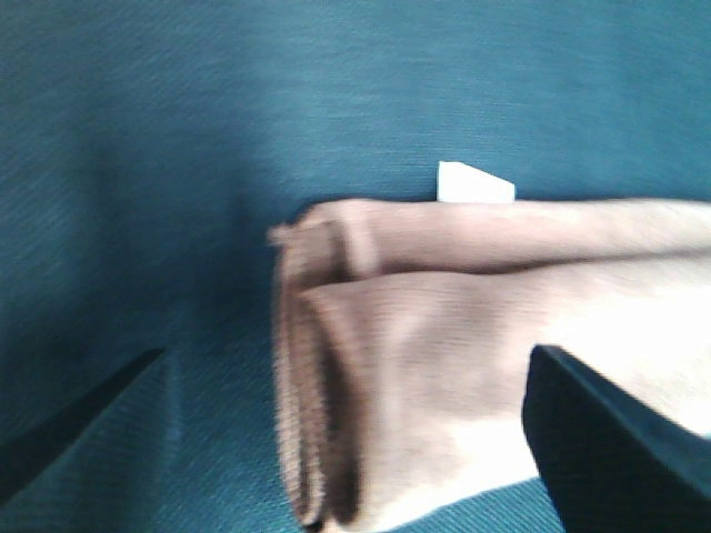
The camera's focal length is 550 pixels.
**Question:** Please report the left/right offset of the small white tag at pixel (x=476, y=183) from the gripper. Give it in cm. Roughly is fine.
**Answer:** 4 centimetres right

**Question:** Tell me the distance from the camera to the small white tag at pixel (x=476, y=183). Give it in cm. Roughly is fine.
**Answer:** 19 centimetres

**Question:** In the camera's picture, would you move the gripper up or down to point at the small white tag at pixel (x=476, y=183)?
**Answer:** up

